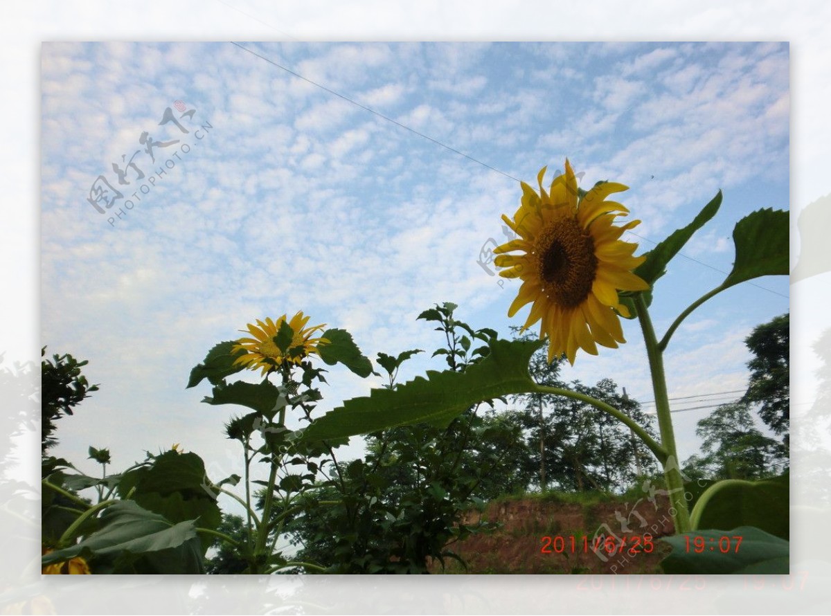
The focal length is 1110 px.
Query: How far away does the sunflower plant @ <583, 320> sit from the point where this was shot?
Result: about 166 cm
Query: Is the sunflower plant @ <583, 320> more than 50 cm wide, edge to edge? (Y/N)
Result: Y
